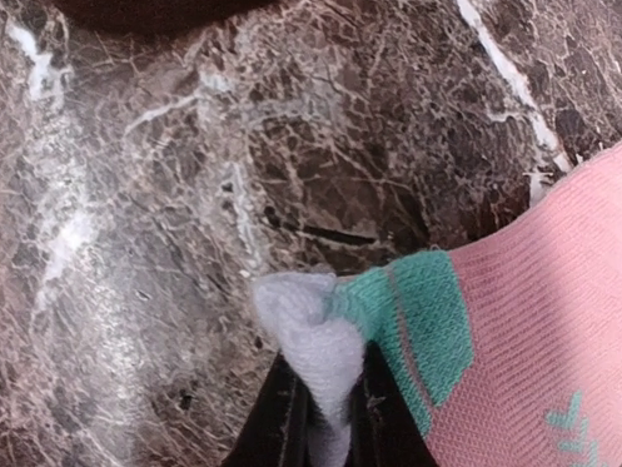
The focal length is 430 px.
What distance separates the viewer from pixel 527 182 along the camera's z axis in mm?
109

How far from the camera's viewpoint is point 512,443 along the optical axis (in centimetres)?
8.8

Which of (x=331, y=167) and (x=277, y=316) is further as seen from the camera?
(x=331, y=167)

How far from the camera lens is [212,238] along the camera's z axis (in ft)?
0.313

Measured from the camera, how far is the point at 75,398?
8.9cm

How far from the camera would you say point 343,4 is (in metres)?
0.101

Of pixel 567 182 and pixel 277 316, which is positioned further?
pixel 567 182

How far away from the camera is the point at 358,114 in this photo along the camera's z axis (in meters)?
0.101

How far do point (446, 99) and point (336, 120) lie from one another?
0.031 metres

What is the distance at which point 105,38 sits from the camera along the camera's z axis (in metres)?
0.091

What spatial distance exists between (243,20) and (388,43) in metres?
0.038

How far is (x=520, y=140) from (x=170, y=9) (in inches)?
3.81

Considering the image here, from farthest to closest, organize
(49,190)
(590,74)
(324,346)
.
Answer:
(590,74) → (49,190) → (324,346)

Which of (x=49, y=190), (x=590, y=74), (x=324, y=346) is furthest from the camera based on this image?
(x=590, y=74)

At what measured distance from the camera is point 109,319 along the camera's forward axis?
91mm

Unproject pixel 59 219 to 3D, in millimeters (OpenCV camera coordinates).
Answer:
(-59, -3, 90)

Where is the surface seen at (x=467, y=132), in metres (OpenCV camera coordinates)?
(0.041, -0.027, 0.106)

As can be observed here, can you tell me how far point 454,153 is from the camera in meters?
0.105

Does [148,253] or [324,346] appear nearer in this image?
[324,346]

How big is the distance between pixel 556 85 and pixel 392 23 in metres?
0.055

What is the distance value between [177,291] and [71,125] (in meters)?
0.047

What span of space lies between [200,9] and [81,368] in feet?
0.293

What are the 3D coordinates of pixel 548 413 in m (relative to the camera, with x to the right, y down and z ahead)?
(0.058, 0.046, 0.089)
